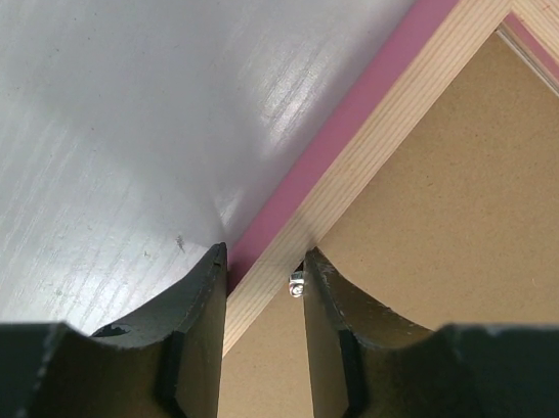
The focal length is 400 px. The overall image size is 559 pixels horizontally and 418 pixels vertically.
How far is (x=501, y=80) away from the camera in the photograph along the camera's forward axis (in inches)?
5.37

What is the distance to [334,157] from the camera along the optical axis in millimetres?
127

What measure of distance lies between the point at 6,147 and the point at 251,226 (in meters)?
0.079

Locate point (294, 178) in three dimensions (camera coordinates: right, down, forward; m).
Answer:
(0.005, -0.010, 0.136)

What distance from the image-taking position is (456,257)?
0.565 feet

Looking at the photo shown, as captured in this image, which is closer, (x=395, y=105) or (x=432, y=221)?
(x=395, y=105)

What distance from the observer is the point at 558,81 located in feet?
0.451

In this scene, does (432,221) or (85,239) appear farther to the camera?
(432,221)

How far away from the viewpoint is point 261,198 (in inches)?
5.48

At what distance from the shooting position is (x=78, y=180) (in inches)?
4.91

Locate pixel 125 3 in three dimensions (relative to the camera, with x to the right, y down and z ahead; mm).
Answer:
(-41, -55, 105)

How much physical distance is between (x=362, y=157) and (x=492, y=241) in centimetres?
8.4

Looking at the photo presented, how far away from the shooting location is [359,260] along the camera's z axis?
162 mm

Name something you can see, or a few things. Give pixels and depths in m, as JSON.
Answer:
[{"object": "pale rail", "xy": [401, 109], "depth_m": 0.124}]

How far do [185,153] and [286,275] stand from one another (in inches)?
2.11

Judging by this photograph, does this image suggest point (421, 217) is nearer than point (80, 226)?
No

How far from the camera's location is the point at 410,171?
0.479 ft

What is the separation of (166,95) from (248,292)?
2.77 inches
